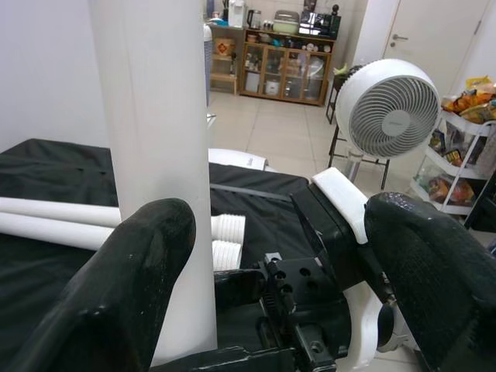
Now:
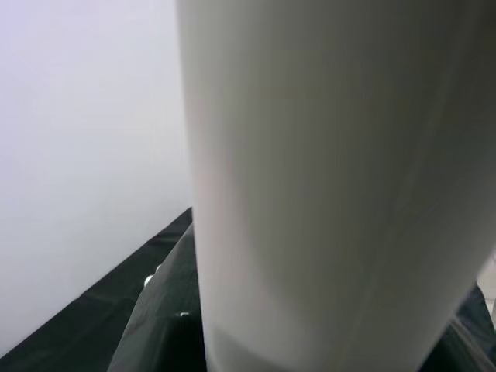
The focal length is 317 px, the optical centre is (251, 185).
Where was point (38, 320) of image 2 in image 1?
out of view
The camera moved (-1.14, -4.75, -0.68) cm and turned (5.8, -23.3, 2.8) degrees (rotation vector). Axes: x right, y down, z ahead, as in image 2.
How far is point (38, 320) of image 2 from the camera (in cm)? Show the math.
In image 1: out of view, so can't triangulate
Depth: about 49.3 cm
